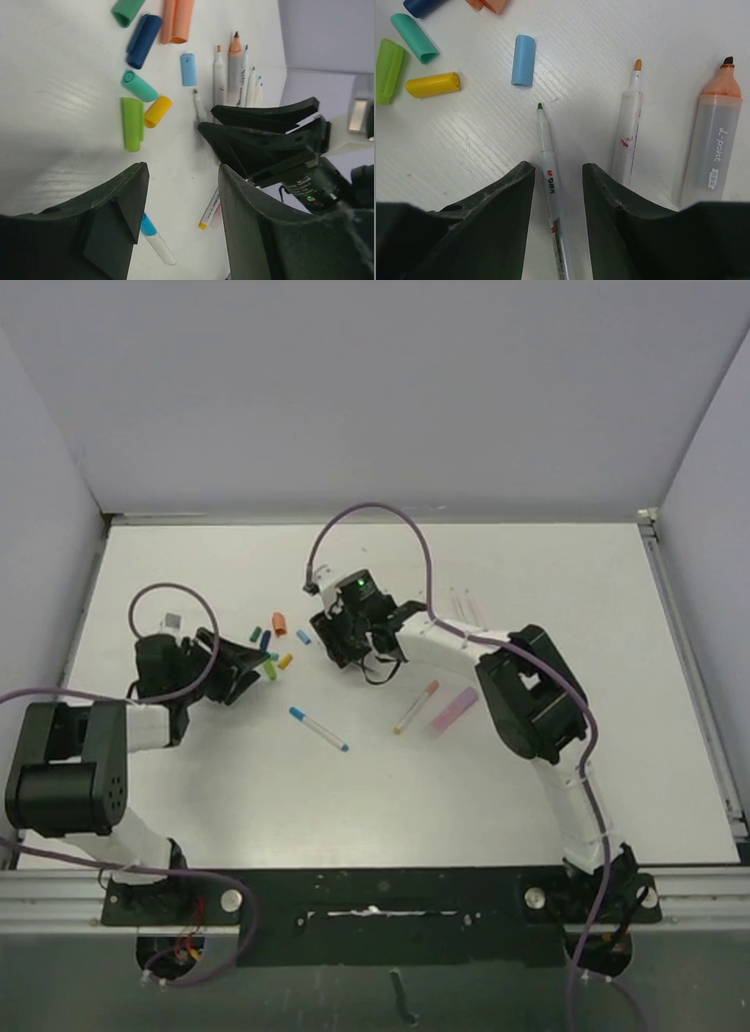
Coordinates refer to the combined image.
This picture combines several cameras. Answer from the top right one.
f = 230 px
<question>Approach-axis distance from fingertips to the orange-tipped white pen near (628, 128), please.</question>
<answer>Approx. 0.016 metres.</answer>
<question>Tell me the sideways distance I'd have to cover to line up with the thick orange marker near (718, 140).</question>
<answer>Looks like 0.099 metres right.</answer>
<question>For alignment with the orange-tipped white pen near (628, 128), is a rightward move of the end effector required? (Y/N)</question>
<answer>Y.</answer>
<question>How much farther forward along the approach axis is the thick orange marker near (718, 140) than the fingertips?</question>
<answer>Still 0.008 metres.</answer>
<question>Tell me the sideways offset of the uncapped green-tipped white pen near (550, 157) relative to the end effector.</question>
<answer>It's 0.005 metres left.</answer>
